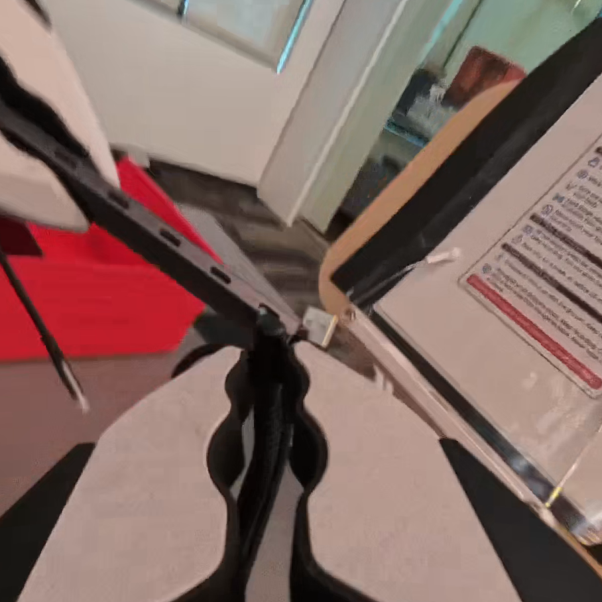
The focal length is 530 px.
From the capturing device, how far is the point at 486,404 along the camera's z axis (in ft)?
1.192

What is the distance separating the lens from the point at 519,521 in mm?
77

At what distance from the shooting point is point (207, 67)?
3.192 m

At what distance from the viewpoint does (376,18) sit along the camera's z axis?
10.775 feet

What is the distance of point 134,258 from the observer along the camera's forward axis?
0.549 m
